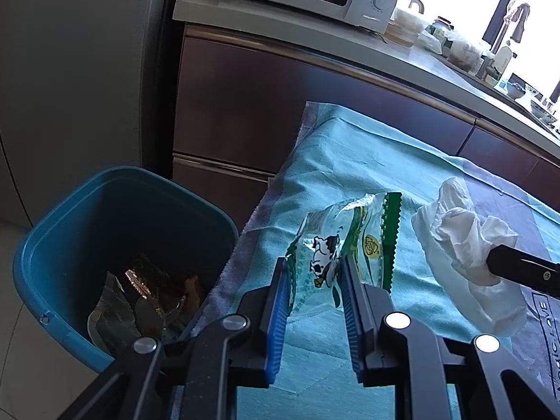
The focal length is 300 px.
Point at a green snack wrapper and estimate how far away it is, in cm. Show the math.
Pixel: (360, 227)
Opposite edges: (286, 257), (395, 246)
Size in the image = √((395 - 286)² + (257 - 246)²) = 110 px
Actual size ≈ 4.8 cm
Depth = focal length × actual size / size in the image = 300 × 4.8 / 110 = 13.1 cm
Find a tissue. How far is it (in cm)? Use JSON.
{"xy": [457, 240], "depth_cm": 15.2}
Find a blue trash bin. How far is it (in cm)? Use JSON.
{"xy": [127, 211], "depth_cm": 29.8}
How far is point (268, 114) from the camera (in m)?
0.62
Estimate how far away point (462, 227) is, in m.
0.15
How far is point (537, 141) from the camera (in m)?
0.72
